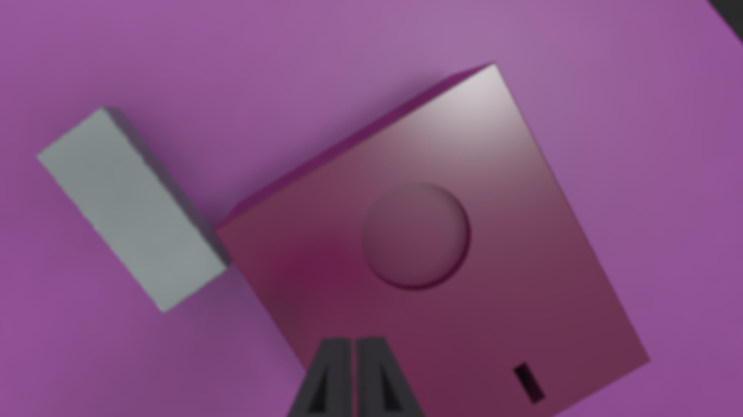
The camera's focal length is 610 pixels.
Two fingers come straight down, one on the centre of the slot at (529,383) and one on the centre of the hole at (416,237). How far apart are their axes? 63 mm
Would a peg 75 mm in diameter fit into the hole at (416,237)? no
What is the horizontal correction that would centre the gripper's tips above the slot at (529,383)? 72 mm
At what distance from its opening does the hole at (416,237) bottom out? 7 mm
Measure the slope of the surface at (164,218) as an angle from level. 0 degrees
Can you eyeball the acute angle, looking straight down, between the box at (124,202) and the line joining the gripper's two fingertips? 56 degrees
